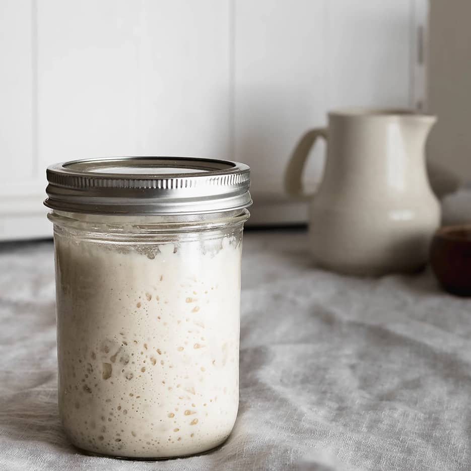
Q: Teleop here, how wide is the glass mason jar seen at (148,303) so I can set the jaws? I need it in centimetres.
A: Around 8.2 cm across.
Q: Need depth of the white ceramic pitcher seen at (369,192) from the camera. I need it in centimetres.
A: The camera is 83.7 cm from the white ceramic pitcher seen at (369,192).
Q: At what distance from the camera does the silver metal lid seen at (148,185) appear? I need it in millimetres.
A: 485 mm.
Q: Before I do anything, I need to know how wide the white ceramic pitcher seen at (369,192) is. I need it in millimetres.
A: I'd say 124 mm.
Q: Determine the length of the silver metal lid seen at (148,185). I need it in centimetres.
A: I'd say 9.0 cm.
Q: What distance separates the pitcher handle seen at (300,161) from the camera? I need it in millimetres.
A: 922 mm.
